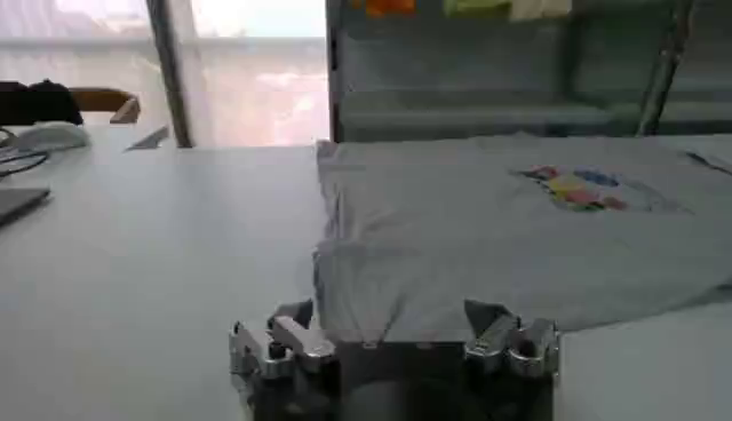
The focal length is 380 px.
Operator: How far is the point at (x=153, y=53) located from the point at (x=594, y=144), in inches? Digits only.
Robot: 67.1
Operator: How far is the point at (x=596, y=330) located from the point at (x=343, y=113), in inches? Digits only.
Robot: 40.4
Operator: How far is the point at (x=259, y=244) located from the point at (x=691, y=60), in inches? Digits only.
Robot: 77.9
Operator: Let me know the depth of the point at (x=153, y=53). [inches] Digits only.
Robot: 62.7
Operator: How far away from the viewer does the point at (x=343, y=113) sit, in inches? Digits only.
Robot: 46.0
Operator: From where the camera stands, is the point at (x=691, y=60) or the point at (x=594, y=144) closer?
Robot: point at (x=594, y=144)
